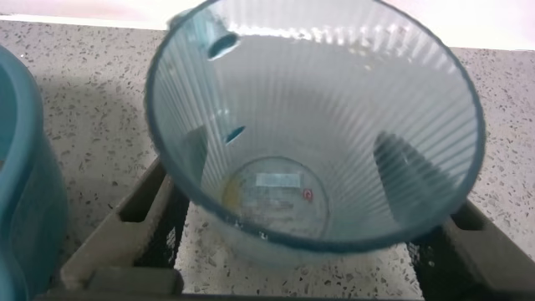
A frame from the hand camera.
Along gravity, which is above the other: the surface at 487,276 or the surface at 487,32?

the surface at 487,276

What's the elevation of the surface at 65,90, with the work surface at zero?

0.0 centimetres

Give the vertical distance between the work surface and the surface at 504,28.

1.9 centimetres

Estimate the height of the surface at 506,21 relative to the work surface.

2.5 centimetres

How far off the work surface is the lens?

15.7 centimetres

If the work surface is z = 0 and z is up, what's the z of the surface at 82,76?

0.0 centimetres

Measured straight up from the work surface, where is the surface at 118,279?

8.9 centimetres

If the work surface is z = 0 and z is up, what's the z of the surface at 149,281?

8.9 centimetres

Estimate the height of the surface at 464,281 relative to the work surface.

8.5 centimetres

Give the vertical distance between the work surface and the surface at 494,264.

9.0 centimetres

